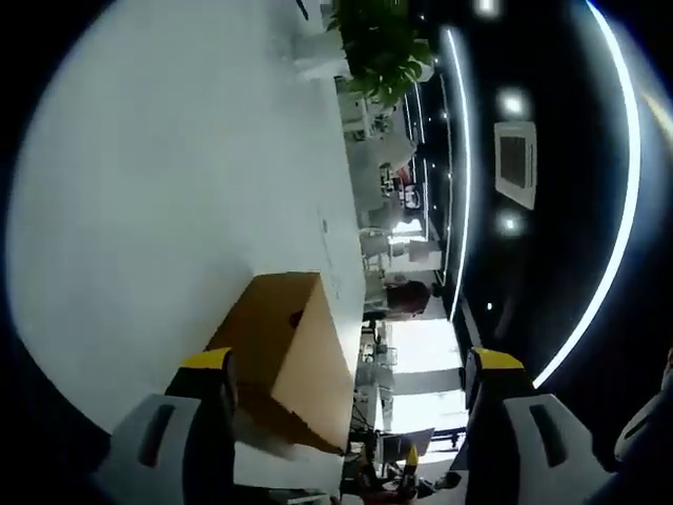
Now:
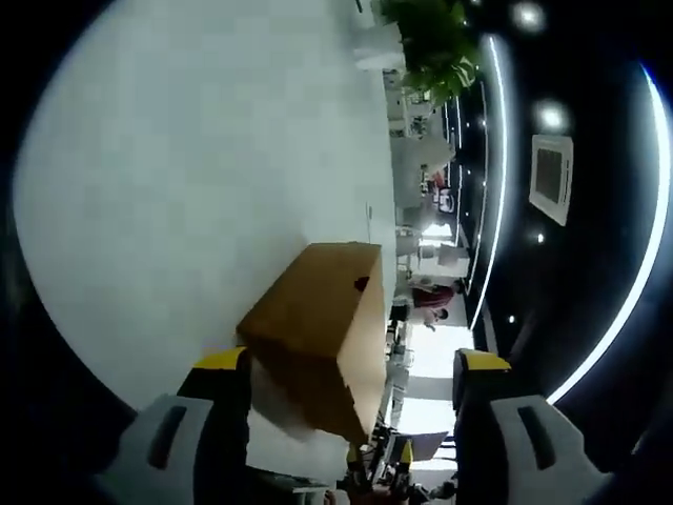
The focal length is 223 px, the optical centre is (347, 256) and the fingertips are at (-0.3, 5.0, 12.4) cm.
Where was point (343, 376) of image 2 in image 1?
[284, 405]
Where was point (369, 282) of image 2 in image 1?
[305, 314]
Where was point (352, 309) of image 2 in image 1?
[286, 347]
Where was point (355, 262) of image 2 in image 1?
[292, 294]
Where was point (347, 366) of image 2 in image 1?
[288, 395]
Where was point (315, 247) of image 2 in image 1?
[259, 280]
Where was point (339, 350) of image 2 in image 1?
[273, 387]
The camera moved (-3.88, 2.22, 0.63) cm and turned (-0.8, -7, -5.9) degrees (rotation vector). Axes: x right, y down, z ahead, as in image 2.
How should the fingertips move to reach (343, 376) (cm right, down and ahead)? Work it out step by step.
In image 1: (284, 405)
Lens distortion: too large to triangulate
Estimated depth ≈ 14.6 cm
Right of the camera ≈ -0.3 cm
Down from the camera ≈ 8.8 cm
From the fingertips = (right, down, depth) - fingertips = (-0.3, 8.8, 14.6) - (-0.3, 5.0, 12.4) = (0.0, 3.8, 2.2) cm
Would the fingertips close on that exact spot? no
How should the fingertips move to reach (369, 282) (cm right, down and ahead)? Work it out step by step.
In image 1: (305, 314)
Lens distortion: small
Without the rotation = (305, 314) rotated by (0.8, 7, 5.9) degrees = (327, 307)
Disparity in x = 327 - 369 = -42 px
Pixels from centre = 327 - 347 = -20 px
Depth = (focal length · move right - pixels from centre · move ahead) / disparity = (223 · (-3.88) - (-20) · 0.63) / (-42) = (-865.24 - (-12.6)) / (-42) = -852.64 / (-42) = 20.3 cm
Right of the camera = (x - centre x) · depth / focal length = (369 - 347) · 20.3 / 223 = 2.0 cm
Down from the camera = (y - centre y) · depth / focal length = (282 - 256) · 20.3 / 223 = 2.4 cm
From the fingertips = (right, down, depth) - fingertips = (2.0, 2.4, 20.3) - (-0.3, 5.0, 12.4) = (2.3, -2.6, 7.9) cm
Would the fingertips close on that exact spot? no
